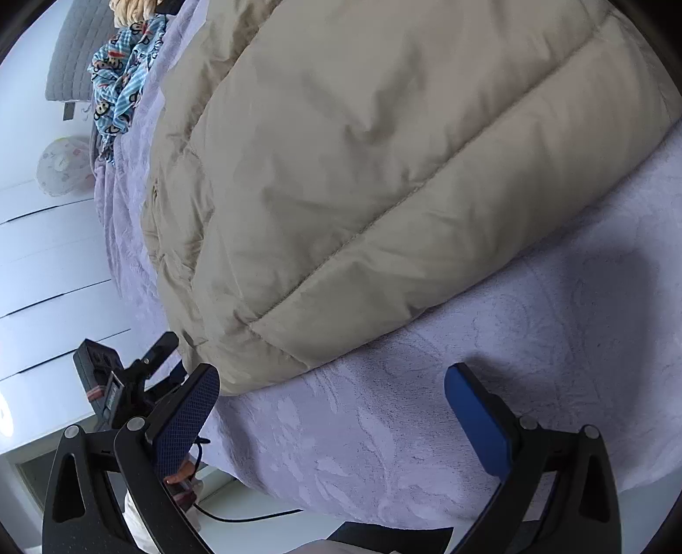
Could you work out the distance between the surface at (290, 337) and the surface at (189, 187)?

Approx. 5 inches

Could you work out the distance between the surface at (460, 218) and the surface at (397, 501)?

Approx. 7 inches

Could you work out the distance between the surface at (433, 146) and the surface at (381, 271)?

Approx. 2 inches

Please report the distance between the lens and the surface at (189, 187).

Approx. 6 inches

How far away from the viewer does the surface at (397, 501) sit?

Approx. 5 inches

